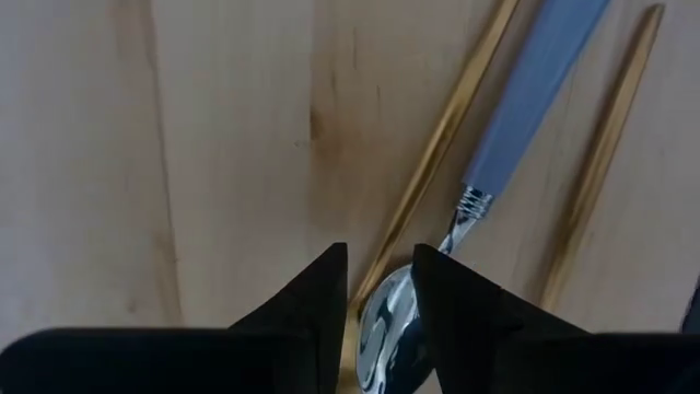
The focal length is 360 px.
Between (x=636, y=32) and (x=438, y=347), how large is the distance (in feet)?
0.362

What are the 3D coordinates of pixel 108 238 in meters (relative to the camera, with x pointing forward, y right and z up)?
(0.118, -0.082, -0.013)

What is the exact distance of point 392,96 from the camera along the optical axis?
10.9cm

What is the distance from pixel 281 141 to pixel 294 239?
0.033 metres

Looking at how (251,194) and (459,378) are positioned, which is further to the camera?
(251,194)

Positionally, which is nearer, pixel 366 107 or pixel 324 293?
pixel 324 293

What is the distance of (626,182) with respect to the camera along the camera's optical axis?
0.397 feet

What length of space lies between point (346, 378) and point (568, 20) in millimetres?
139

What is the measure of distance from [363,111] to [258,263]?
0.206 ft

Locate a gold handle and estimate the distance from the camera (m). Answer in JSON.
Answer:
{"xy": [432, 143], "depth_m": 0.112}

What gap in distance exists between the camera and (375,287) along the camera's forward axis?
0.409 ft

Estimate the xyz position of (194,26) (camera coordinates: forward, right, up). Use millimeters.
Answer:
(100, -45, 50)

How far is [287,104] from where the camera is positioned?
0.108 m

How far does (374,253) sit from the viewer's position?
125 millimetres

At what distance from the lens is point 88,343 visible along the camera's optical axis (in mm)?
34

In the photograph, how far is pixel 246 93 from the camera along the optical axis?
0.349 feet

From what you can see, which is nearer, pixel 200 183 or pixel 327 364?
pixel 327 364

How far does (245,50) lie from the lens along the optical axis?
10.3cm
